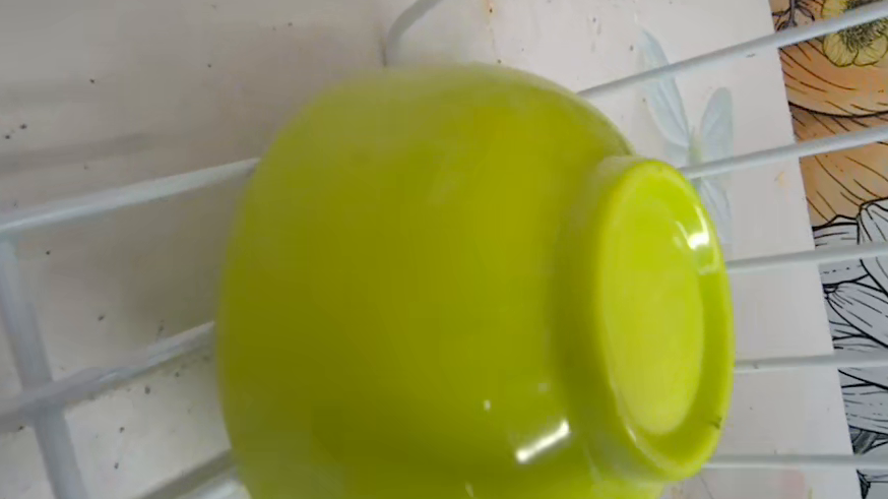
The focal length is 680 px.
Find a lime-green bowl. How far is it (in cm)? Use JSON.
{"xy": [477, 311], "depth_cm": 10.3}
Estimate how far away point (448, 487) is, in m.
0.105
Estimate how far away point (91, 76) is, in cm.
13.8
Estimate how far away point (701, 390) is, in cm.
12.7
